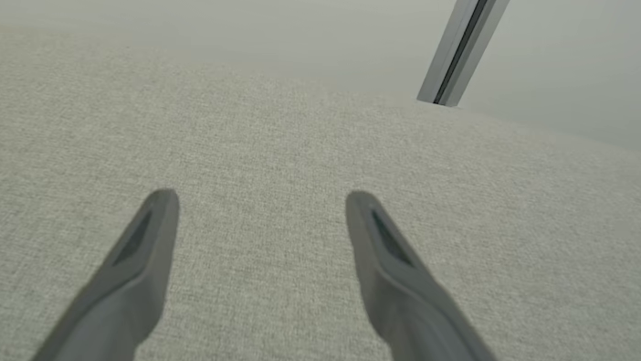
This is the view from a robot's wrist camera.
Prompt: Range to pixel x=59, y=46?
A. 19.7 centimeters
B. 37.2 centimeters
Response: B.

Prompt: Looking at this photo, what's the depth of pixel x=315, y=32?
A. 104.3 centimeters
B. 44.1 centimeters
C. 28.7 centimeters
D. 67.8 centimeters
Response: D.

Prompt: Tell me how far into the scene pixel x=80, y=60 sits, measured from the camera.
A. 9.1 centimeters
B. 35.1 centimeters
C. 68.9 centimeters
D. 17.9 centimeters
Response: B.

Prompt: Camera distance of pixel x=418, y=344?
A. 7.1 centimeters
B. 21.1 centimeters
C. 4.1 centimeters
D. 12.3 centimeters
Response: A.

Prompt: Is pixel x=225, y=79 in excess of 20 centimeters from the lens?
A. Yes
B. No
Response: A.

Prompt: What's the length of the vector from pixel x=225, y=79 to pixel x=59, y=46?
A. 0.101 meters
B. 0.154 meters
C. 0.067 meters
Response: B.

